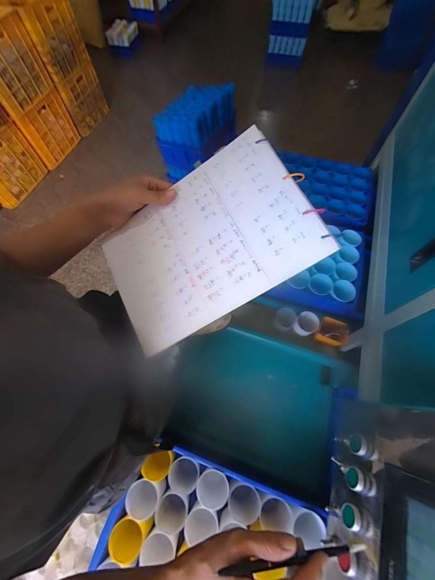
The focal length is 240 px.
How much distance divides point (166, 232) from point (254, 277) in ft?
0.486

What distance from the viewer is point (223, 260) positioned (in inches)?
12.68

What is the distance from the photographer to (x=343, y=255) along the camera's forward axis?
718 mm

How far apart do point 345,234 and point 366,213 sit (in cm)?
13.6

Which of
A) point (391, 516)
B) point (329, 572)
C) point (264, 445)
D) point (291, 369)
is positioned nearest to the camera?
point (391, 516)

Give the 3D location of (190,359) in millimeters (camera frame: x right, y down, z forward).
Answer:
(-76, 194, 661)

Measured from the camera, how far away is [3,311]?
0.672 feet

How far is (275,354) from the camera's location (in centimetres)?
69.0

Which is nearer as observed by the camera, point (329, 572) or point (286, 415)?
point (329, 572)

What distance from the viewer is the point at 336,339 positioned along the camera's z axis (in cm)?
67.3

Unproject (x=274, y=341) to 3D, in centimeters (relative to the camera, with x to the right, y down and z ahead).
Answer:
(16.6, 15.2, 69.6)

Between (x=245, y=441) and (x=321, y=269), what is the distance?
50.4cm

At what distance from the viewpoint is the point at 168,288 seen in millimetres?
345

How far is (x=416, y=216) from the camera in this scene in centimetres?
55.0

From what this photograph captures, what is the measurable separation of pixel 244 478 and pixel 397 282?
23.45 inches

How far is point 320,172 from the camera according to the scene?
2.914 ft

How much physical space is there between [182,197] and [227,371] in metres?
0.490

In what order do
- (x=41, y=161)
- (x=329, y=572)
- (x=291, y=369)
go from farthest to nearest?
1. (x=41, y=161)
2. (x=291, y=369)
3. (x=329, y=572)

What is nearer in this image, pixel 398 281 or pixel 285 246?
pixel 285 246

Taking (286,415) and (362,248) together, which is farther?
(362,248)

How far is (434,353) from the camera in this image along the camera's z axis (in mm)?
366

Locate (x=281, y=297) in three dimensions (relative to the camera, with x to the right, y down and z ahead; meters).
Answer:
(0.197, 0.025, 0.732)

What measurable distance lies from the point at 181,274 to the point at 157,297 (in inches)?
1.97
